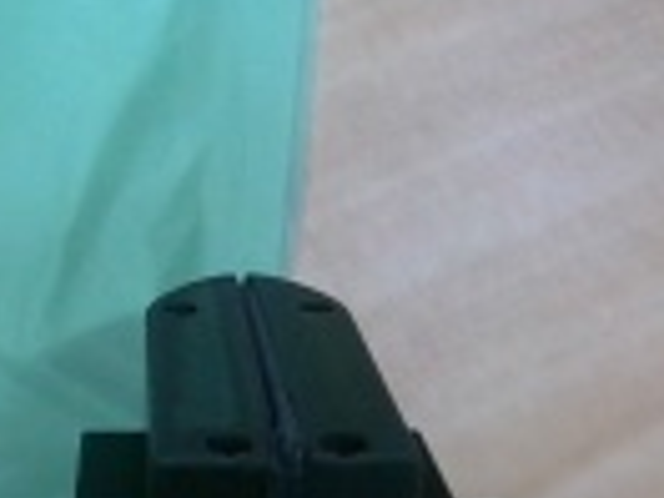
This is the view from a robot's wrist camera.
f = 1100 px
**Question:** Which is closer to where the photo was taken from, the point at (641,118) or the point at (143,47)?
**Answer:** The point at (143,47)

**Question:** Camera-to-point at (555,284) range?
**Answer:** 5.0 in

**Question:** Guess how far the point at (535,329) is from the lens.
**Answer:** 4.8 in

